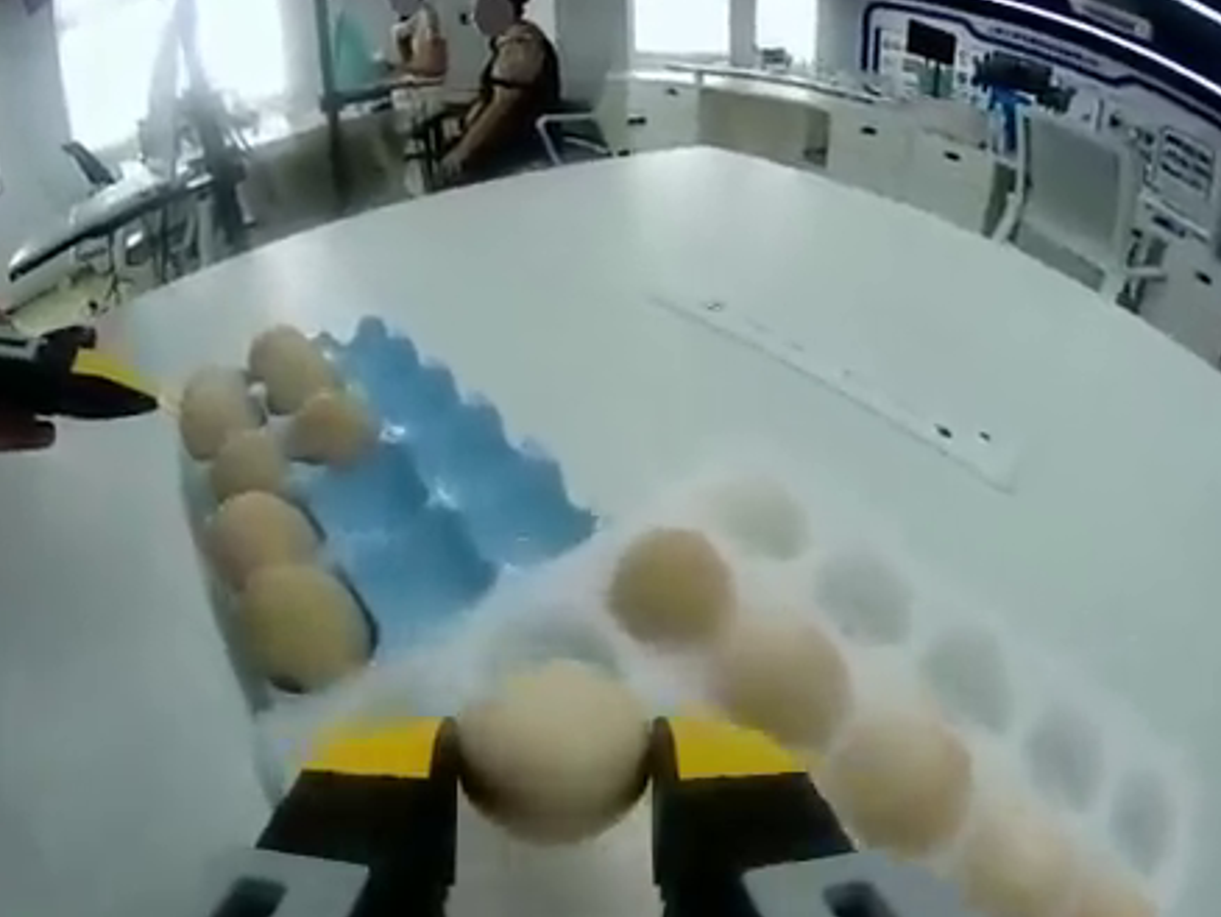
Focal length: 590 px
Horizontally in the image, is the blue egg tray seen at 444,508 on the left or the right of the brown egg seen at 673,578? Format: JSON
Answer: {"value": "left"}
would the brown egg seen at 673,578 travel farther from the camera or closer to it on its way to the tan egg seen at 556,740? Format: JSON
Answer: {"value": "closer"}
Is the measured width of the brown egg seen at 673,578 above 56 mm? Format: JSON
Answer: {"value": false}
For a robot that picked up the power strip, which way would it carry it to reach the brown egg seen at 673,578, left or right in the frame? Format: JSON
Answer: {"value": "left"}
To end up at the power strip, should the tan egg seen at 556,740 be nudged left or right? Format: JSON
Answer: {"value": "right"}
